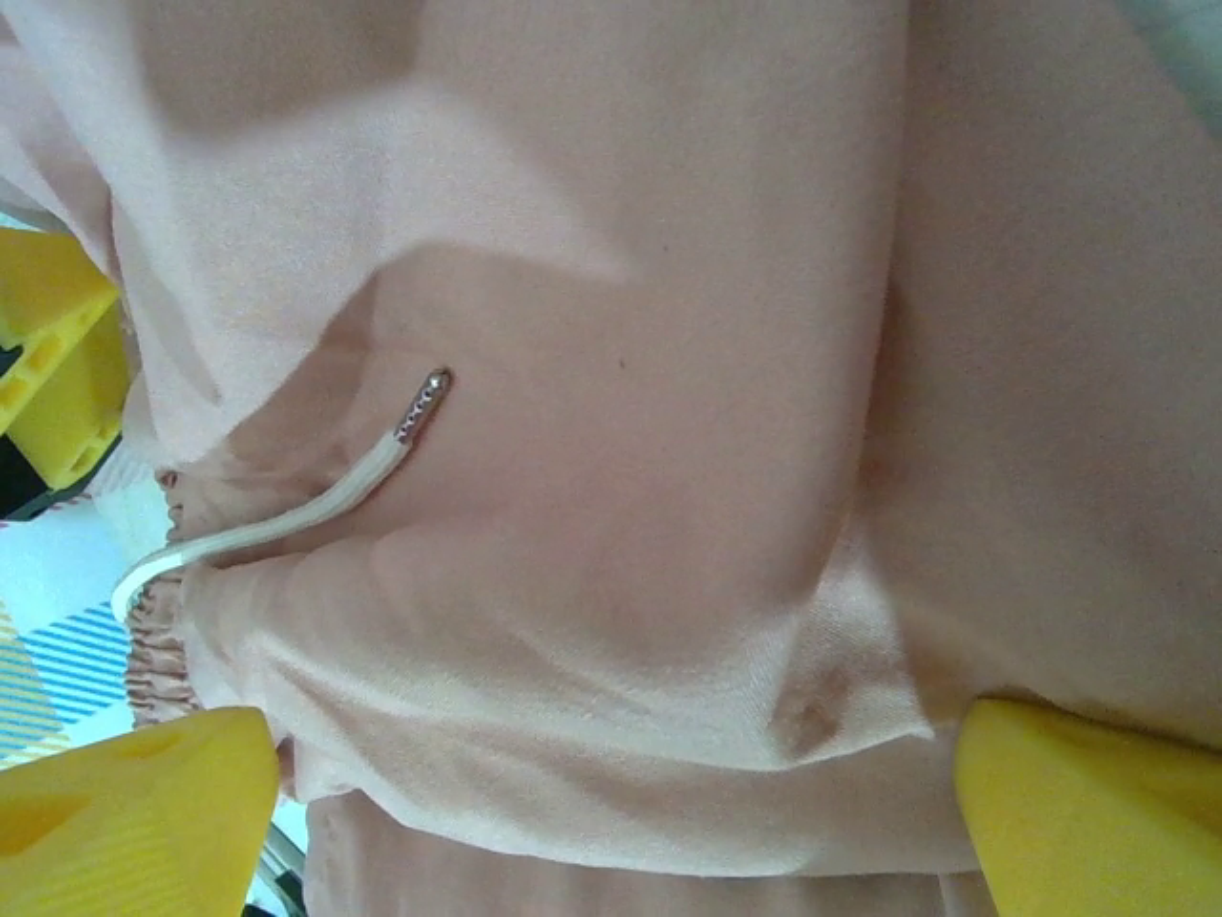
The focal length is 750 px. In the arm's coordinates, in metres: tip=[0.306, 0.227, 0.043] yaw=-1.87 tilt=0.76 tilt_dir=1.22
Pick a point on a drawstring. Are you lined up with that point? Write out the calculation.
Drawstring: at (293, 522)
Spot straight below the gripper: (629, 731)
Offset right in the image ~ -0.079 m
Offset up in the image ~ 0.003 m
Image right, in the arm's axes = (cos(yaw), sin(yaw)) = (cos(-1.87), sin(-1.87)) = (-0.295, -0.956)
Image up, in the arm's axes = (-sin(yaw), cos(yaw)) = (0.956, -0.295)
Move = offset right * image right + offset up * image up = -0.079 * (-0.295, -0.956) + 0.003 * (0.956, -0.295) = (0.026, 0.075) m
New position = tip + move = (0.306, 0.227) + (0.026, 0.075) = (0.332, 0.302) m
Length of the move = sqrt(0.026**2 + 0.075**2) = 0.079 m
Lined up (within 0.02 m)? 0.079 >= 0.02, so no
